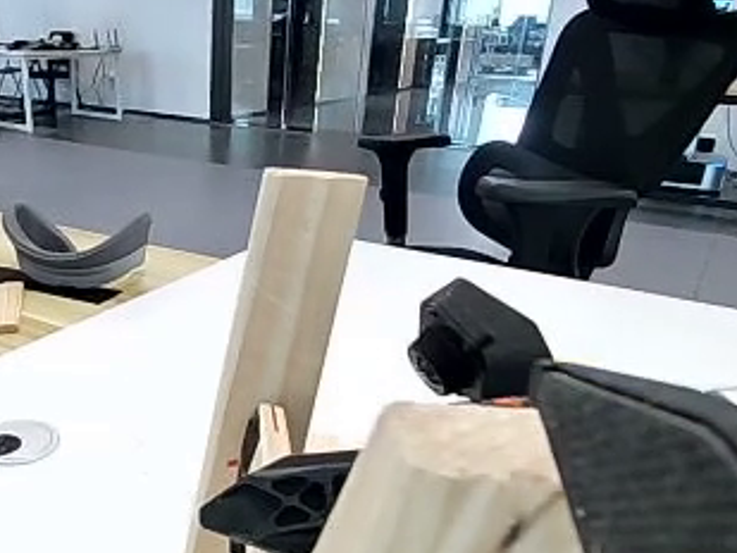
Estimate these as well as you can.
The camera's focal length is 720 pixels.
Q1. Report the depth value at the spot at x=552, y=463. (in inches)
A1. 4.1 in

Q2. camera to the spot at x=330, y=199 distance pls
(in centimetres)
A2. 23.8 cm

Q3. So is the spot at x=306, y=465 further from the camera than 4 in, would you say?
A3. Yep

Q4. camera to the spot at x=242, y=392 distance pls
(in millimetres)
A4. 248 mm

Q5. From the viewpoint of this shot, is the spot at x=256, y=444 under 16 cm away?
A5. Nope

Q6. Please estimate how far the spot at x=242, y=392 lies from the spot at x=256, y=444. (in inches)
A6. 0.8 in

